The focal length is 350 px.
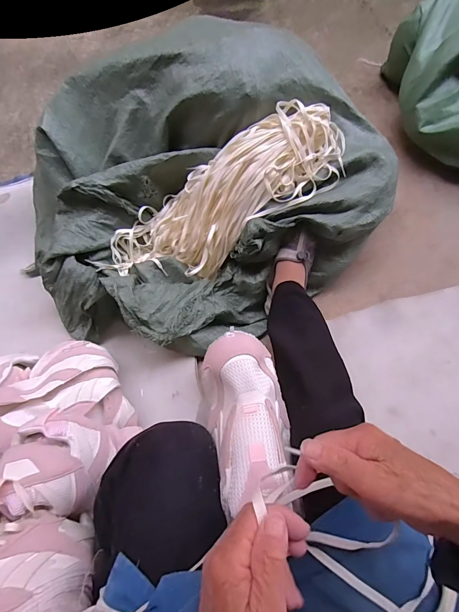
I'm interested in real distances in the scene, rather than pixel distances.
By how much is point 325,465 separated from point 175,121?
0.690 metres

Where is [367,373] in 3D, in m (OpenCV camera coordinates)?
(0.291, 0.143, 0.743)

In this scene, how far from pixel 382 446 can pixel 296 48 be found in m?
0.764

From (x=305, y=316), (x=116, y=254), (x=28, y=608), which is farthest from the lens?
(x=116, y=254)

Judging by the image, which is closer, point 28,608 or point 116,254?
point 28,608

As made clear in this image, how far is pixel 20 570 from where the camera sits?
0.374m

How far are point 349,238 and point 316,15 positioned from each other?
4.004ft

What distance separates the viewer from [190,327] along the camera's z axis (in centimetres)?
71.2

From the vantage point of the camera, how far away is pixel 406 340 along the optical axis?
80.3cm

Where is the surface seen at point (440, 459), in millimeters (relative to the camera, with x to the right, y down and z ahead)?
(414, 300, 694)

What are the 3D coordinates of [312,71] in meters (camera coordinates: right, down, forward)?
(0.168, -0.474, 0.715)

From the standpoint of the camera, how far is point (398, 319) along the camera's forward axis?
0.819m

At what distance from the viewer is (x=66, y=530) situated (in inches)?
16.95

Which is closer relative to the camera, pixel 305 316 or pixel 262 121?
pixel 305 316

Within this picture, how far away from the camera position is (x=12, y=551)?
38.8 cm

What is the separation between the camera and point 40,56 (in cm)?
123.2

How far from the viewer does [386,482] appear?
24.6 cm

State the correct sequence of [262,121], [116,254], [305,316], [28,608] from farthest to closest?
[116,254]
[262,121]
[305,316]
[28,608]

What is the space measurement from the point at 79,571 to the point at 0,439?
0.782ft

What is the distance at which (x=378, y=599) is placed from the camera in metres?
0.321

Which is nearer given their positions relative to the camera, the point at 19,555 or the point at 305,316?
the point at 19,555

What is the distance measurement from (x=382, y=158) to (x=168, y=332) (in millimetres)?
572

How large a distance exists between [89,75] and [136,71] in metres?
0.101
